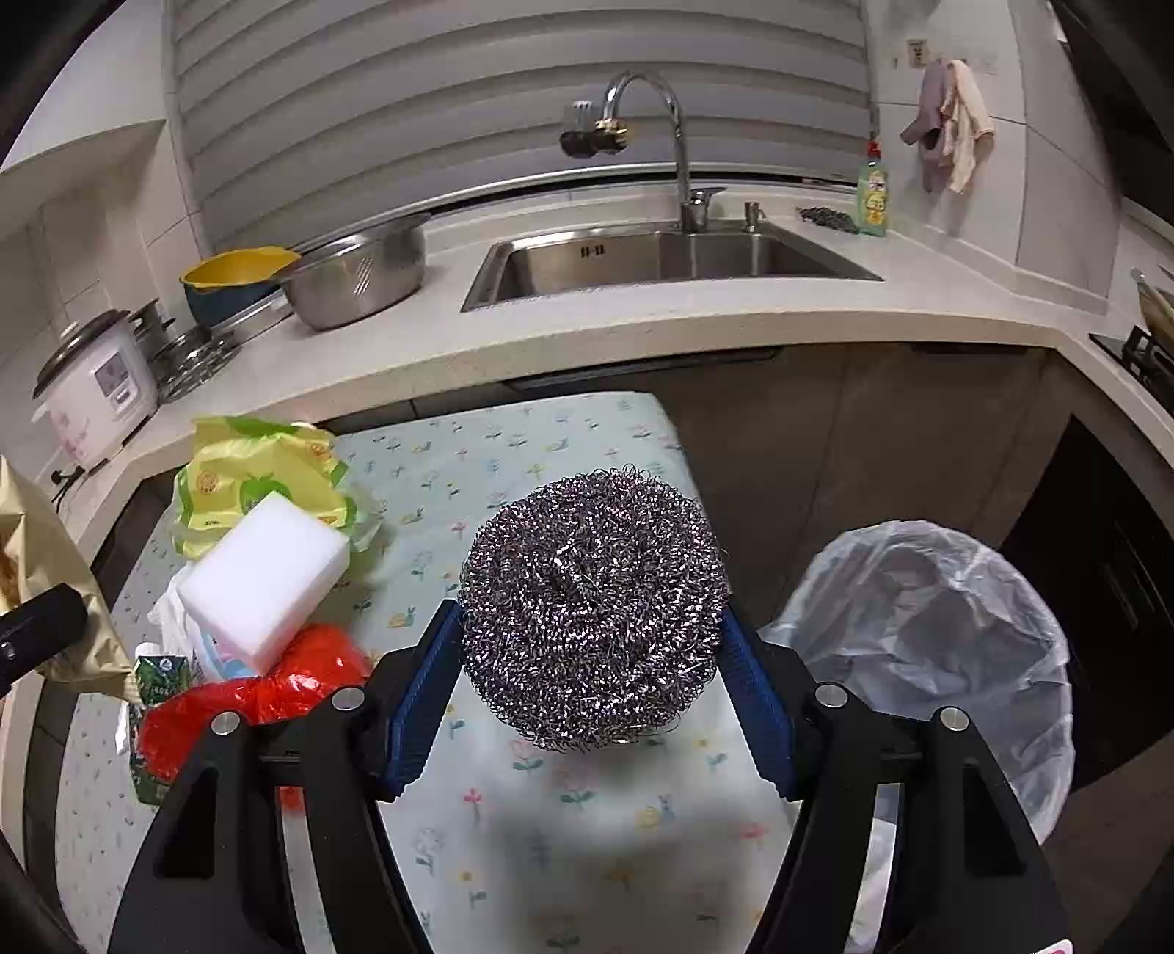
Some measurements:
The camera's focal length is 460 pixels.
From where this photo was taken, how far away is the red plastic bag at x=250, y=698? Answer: ~170 millimetres
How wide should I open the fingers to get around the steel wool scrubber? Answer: ~67 millimetres
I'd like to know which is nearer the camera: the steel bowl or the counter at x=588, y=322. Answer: the counter
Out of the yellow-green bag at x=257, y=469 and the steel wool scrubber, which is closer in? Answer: the steel wool scrubber
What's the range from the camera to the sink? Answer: ~800 millimetres
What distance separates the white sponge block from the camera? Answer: ~203 millimetres
